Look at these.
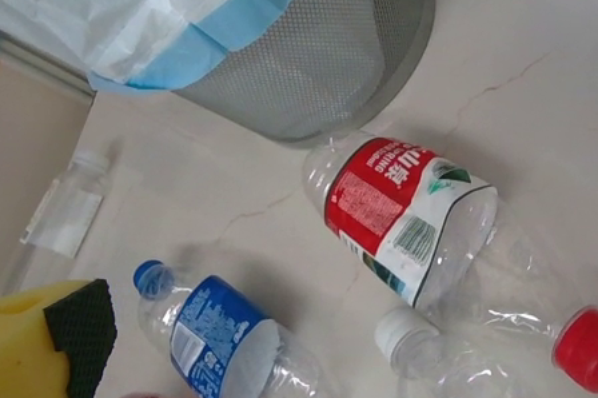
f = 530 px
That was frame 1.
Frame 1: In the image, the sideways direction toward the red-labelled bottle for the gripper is right.
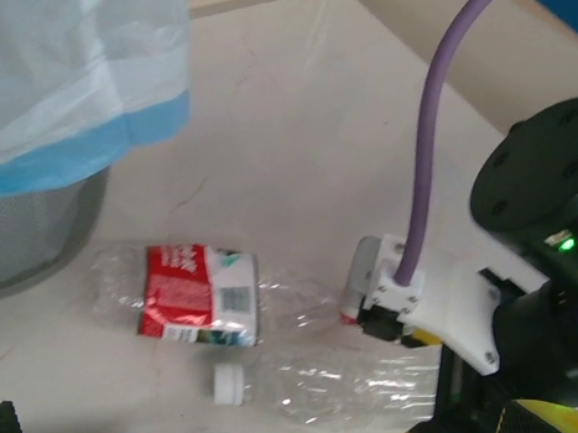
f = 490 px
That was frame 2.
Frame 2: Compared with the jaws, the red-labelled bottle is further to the left in the image.
